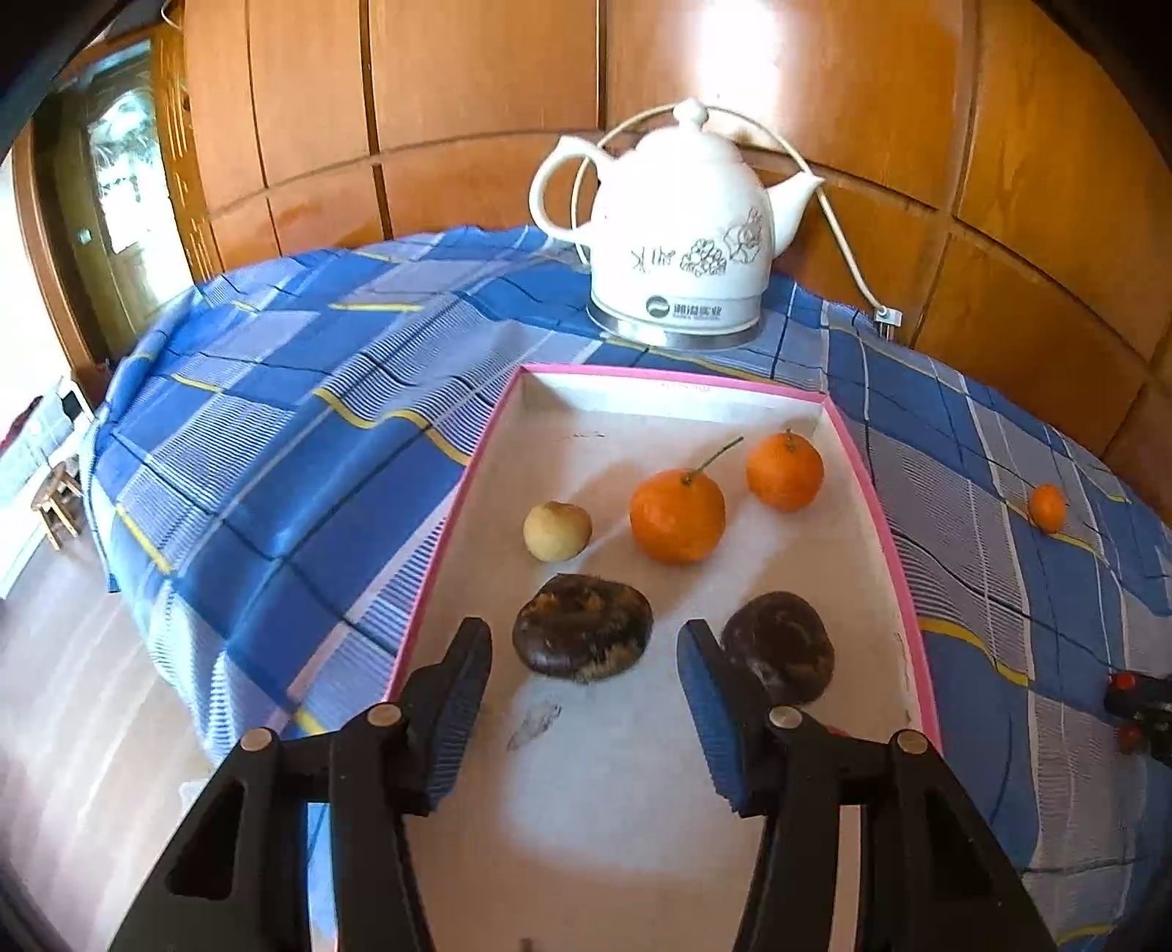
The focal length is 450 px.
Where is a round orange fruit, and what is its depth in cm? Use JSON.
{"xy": [783, 467], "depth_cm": 19.3}
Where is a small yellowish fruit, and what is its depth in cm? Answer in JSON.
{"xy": [559, 530], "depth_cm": 18.1}
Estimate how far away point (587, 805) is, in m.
0.13
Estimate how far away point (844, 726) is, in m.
0.14
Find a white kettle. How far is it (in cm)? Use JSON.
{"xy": [685, 233], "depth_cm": 25.9}
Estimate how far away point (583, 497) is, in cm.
21.9
